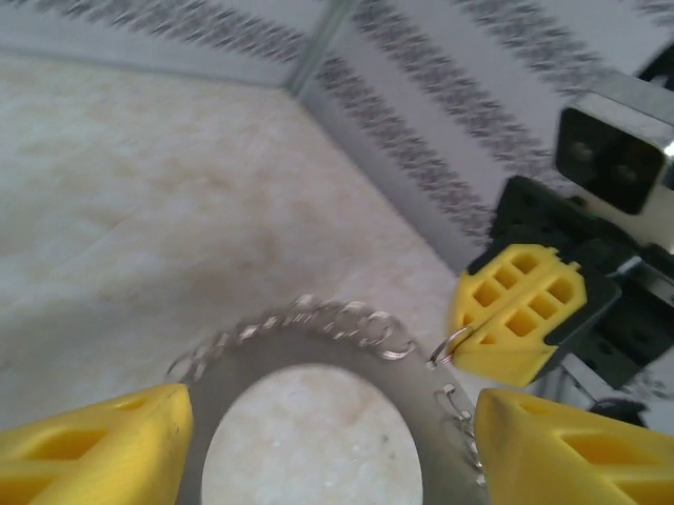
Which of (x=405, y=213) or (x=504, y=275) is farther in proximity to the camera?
(x=405, y=213)

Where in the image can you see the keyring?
[350, 320]

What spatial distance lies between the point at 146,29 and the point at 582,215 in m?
0.628

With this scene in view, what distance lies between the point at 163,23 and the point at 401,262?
502 millimetres

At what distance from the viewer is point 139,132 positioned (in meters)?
0.498

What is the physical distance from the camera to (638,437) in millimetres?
69

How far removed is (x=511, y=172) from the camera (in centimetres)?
70.7

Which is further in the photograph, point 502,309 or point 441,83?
point 441,83

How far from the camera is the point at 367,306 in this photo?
0.528 m

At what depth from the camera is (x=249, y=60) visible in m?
0.767

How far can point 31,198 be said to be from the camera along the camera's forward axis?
358 mm

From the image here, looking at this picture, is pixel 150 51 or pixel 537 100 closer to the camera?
pixel 150 51

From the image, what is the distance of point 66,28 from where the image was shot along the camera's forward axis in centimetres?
51.6

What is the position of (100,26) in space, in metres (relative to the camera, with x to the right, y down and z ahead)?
(-0.303, -0.304, 0.542)

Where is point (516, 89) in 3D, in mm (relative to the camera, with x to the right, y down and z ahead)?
(305, -272, 672)

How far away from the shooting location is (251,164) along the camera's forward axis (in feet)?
1.935

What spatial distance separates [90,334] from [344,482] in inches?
9.44

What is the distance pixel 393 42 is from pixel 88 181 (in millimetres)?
601
